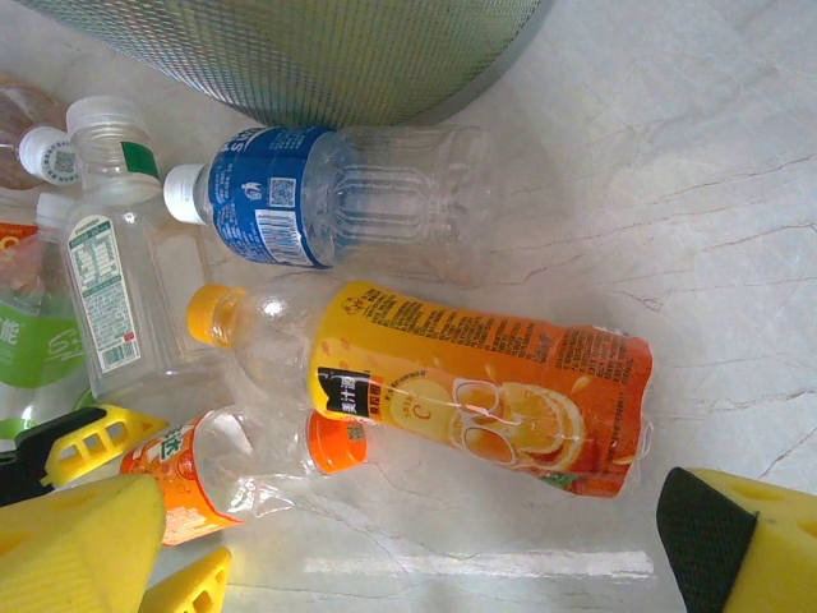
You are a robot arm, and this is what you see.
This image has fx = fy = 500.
Q1. Looking from the camera, where would a wedge on the blue-labelled bottle @ (396,201) stop it from drifting sideways into the white cap @ (46,153), left or right?
A) left
B) right
A1. A

Q2. Which side edge of the image does the blue-labelled bottle @ (396,201) manage to be nearer to than the white cap @ (46,153), left or right?
A) left
B) right
A2. B

